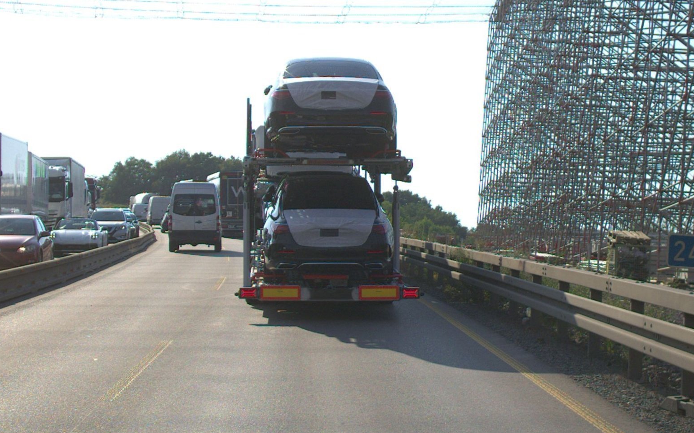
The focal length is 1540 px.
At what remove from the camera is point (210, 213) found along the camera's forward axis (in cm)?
5712

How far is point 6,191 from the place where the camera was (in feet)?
154

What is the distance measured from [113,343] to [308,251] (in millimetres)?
3917

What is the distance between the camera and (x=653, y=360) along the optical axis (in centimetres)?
1428

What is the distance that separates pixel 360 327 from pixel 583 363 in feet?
17.0

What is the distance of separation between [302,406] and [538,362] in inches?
168

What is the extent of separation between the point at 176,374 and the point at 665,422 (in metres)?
4.97

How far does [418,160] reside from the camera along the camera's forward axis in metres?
21.6

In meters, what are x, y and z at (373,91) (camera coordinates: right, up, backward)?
(0.36, 1.68, -20.94)

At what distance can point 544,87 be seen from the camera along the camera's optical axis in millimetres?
73105

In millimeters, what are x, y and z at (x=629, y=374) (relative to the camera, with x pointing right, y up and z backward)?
(2718, -1514, -14810)

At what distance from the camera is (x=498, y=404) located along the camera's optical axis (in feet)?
40.4

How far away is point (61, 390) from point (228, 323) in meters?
8.11

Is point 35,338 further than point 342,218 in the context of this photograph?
No

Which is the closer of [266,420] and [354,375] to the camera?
[266,420]

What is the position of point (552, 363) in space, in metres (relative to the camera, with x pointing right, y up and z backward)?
(2.10, -1.49, -15.73)

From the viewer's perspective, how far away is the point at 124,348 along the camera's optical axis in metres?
16.8

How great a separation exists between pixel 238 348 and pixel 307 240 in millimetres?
3973

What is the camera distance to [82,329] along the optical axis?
19432mm

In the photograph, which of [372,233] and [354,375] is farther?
[372,233]

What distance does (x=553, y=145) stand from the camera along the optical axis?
67226 millimetres

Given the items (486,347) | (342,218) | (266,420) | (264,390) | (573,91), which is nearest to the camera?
(266,420)

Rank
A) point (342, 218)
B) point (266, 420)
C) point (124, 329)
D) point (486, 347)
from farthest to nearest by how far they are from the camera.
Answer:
point (342, 218) > point (124, 329) > point (486, 347) > point (266, 420)
